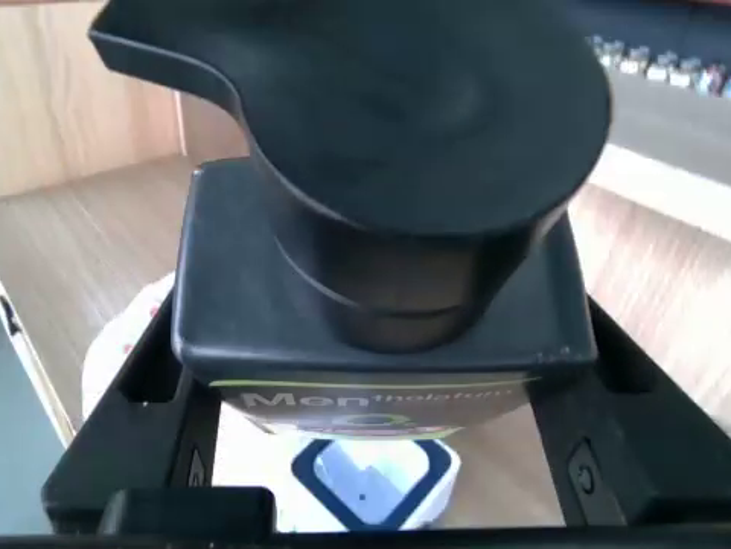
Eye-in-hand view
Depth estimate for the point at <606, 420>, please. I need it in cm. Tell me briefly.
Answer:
Estimated at 8 cm.
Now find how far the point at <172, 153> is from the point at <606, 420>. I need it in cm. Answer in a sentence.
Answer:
It comes to 83 cm.
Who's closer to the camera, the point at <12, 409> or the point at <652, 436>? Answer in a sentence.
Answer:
It looks like the point at <652, 436> is nearer.
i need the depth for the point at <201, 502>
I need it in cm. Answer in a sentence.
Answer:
That's 6 cm.
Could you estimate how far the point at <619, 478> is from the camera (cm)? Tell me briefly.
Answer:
Maybe 8 cm.
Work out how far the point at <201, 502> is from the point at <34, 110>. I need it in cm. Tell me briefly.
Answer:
Just about 76 cm.
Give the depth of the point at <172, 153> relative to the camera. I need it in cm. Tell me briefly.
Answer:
Somewhere near 80 cm.
